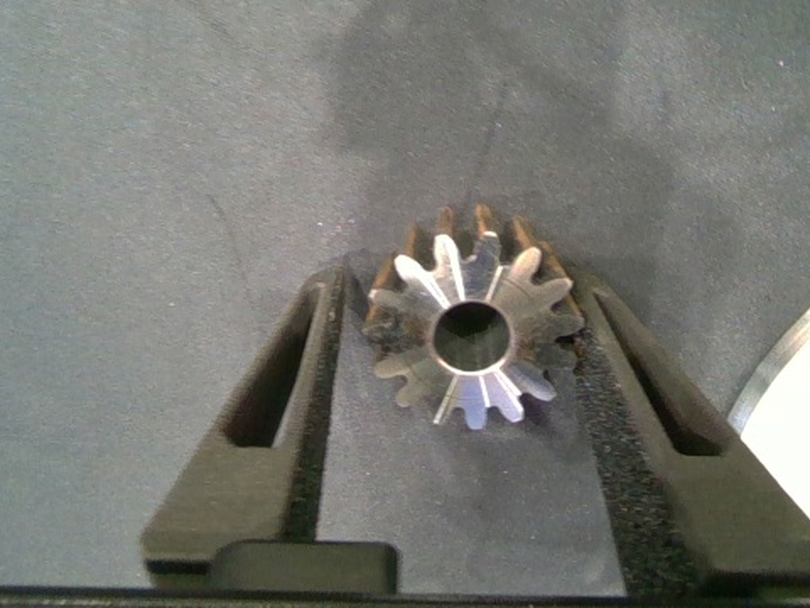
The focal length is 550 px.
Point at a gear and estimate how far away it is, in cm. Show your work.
Pixel: (466, 328)
Edge pixels: (379, 276), (565, 360)
Apparent size = sqrt((565 - 379)^2 + (360 - 276)^2) = 204 px
Real size: about 4.2 cm
Distance from the camera = focal length * real size / apparent size = 550 * 4.2 / 204 = 11.3 cm
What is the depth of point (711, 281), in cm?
12.5
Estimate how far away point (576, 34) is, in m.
0.108
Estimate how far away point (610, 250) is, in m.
0.123
